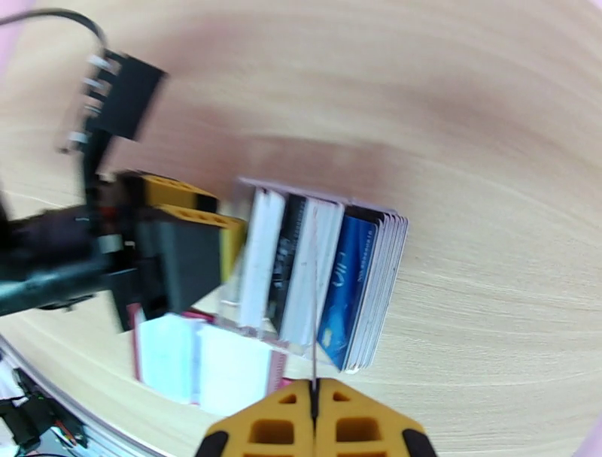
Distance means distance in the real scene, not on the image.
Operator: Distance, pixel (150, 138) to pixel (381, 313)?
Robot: 23.5 centimeters.
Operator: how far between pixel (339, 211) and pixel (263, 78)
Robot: 13.9 centimeters.
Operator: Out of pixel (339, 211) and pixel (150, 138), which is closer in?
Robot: Pixel (339, 211).
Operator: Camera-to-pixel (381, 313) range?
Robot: 16.3 centimeters.
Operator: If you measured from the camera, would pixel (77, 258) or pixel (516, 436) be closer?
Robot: Pixel (77, 258).
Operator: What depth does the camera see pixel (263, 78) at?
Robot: 23.0 centimeters.
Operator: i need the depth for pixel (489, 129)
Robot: 21.6 centimeters.
